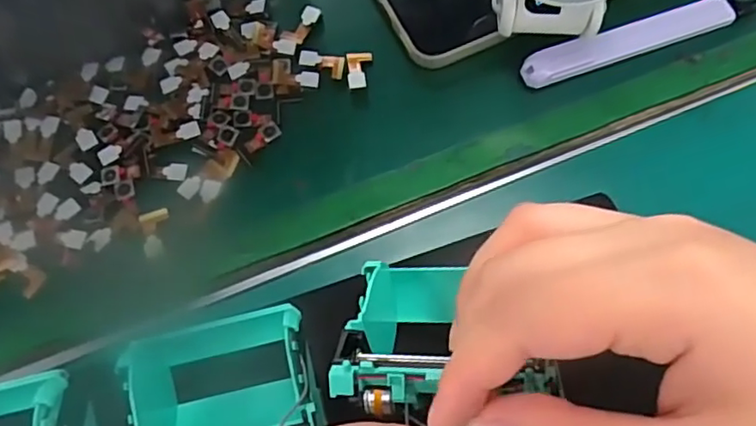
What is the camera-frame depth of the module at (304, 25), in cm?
30.0
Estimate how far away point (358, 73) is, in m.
0.288
